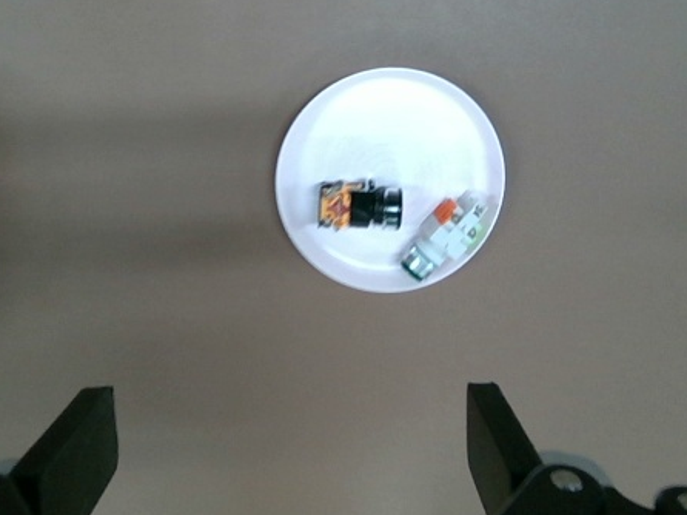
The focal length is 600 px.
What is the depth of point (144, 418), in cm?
53.9
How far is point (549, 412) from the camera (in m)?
0.544
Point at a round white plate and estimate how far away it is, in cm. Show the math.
Pixel: (399, 128)
Edge pixels: (276, 180), (504, 180)
Span in the image = 504 - 276 = 228 px
Actual span ≈ 18.4 cm
Depth = focal length × actual span / span in the image = 600 × 18.4 / 228 = 48.4 cm
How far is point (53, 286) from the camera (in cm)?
51.3
